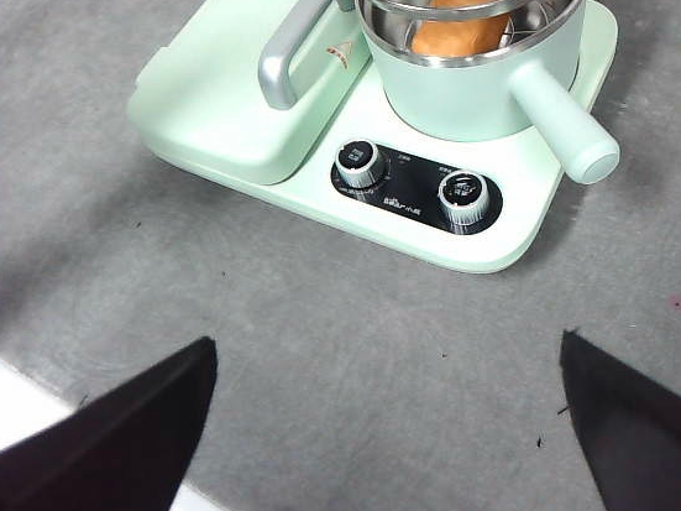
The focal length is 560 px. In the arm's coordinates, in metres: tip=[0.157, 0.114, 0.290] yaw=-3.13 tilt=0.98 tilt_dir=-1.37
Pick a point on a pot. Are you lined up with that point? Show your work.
Pot: at (478, 93)
Where the gripper would land if it went straight down: (507, 507)
Error right in the picture ≈ 0.018 m (as if seen from straight overhead; perspective puts the point's pixel left of the landing spot)
Error up in the picture ≈ 0.227 m
Picture right, in the arm's axes = (cos(yaw), sin(yaw)) = (cos(-3.13), sin(-3.13)) = (-1.000, -0.012)
Picture up, in the arm's axes = (-sin(yaw), cos(yaw)) = (0.012, -1.000)
Move = error right · picture right + error up · picture up = 0.018 · (-1.000, -0.012) + 0.227 · (0.012, -1.000) = (-0.015, -0.227) m
New position = tip + move = (0.157, 0.114) + (-0.015, -0.227) = (0.142, -0.113) m
Distance to move = √((-0.015)² + (-0.227)²) = 0.227 m
Lined up (within 0.02 m)? 0.227 ≥ 0.02, so no
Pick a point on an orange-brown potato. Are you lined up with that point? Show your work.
Orange-brown potato: at (457, 38)
Where the gripper would land if it went straight down: (507, 507)
Error right in the picture ≈ 0.010 m (as if seen from straight overhead; perspective puts the point's pixel left of the landing spot)
Error up in the picture ≈ 0.250 m
Picture right, in the arm's axes = (cos(yaw), sin(yaw)) = (cos(-3.13), sin(-3.13)) = (-1.000, -0.012)
Picture up, in the arm's axes = (-sin(yaw), cos(yaw)) = (0.012, -1.000)
Move = error right · picture right + error up · picture up = 0.010 · (-1.000, -0.012) + 0.250 · (0.012, -1.000) = (-0.007, -0.250) m
New position = tip + move = (0.157, 0.114) + (-0.007, -0.250) = (0.150, -0.136) m
Distance to move = √((-0.007)² + (-0.250)²) = 0.250 m
Lined up (within 0.02 m)? 0.250 ≥ 0.02, so no
